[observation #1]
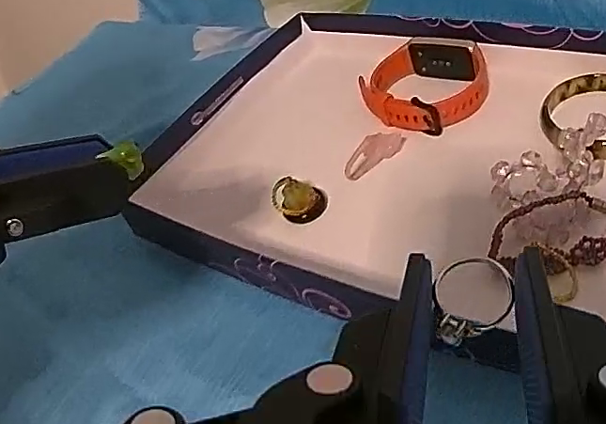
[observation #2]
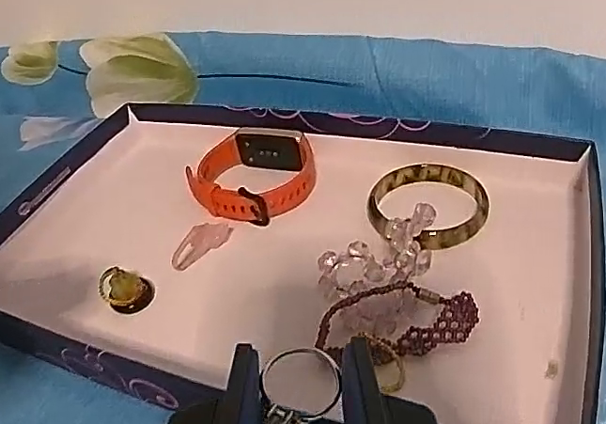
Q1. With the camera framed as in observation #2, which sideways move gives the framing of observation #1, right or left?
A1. left

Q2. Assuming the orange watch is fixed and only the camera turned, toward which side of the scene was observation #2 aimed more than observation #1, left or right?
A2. right

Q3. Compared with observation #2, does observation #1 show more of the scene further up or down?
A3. down

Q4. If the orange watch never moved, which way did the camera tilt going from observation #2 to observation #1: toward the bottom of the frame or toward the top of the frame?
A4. toward the bottom of the frame

